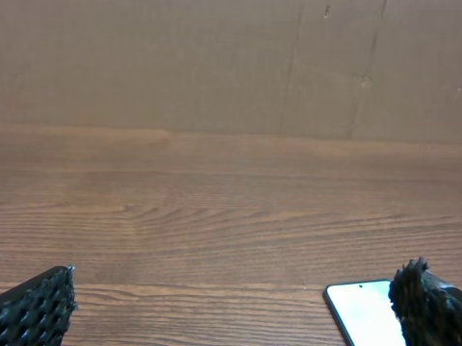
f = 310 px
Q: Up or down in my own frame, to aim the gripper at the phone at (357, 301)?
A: Go down.
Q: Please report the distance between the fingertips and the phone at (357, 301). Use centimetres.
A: The phone at (357, 301) is 24.3 centimetres away.
